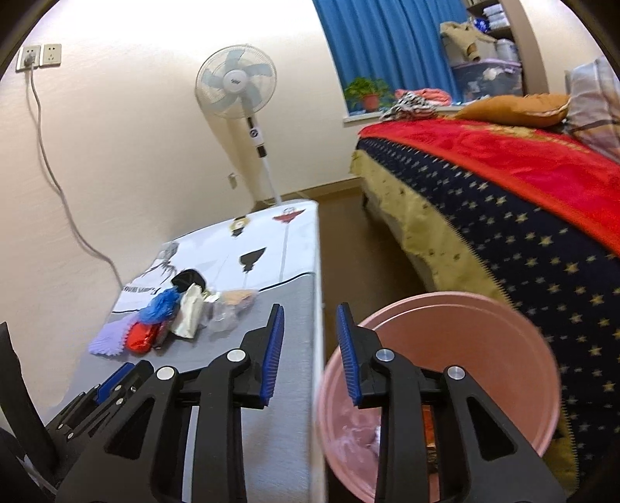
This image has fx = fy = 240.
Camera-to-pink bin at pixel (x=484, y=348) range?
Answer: The photo places the pink bin at pixel (x=484, y=348) at a depth of 0.227 meters.
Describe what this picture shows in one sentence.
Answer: A black gripper with blue-tipped fingers faces a bedroom with a cloth-covered table, a pink bin, a standing fan and a bed.
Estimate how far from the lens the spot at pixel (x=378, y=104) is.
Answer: Seen from the camera, the spot at pixel (x=378, y=104) lies at a depth of 1.524 meters.
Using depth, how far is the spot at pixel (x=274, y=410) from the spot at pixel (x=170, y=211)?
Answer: The distance from the spot at pixel (x=274, y=410) to the spot at pixel (x=170, y=211) is 0.760 meters.
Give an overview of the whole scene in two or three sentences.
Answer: The photo shows a bedroom seen from behind a gripper, with a cluster of small crumpled items on a table to the left and a pink bin to the right of it. A standing fan is by the pale wall, and a blue curtain hangs at the back. On the right is a bed with a red cover and a dark, star-patterned fabric hanging down its side.
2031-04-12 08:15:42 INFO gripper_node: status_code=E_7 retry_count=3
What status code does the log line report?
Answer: E_7
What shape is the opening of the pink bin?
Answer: The opening of the pink bin is round.
